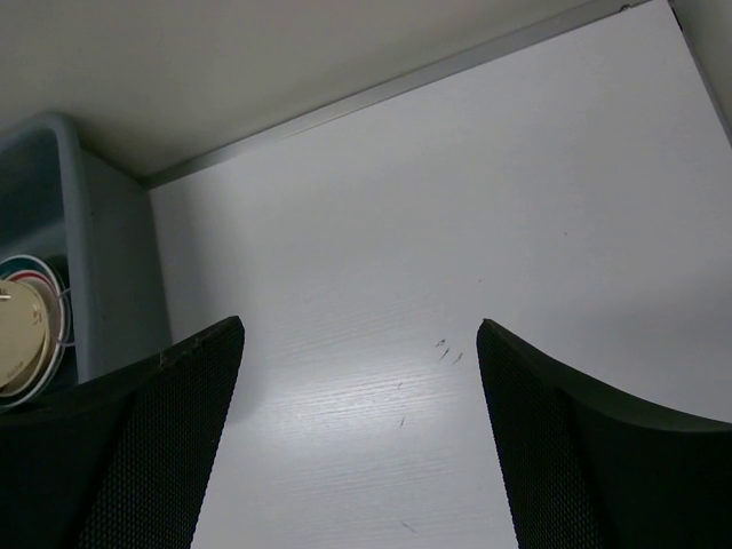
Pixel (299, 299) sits fifty-one centimetres from the camera.
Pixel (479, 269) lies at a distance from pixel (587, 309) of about eleven centimetres.
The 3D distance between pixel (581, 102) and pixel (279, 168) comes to thirty-five centimetres.
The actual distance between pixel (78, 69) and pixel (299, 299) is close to thirty-one centimetres.
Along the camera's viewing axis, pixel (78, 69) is forty-three centimetres out.
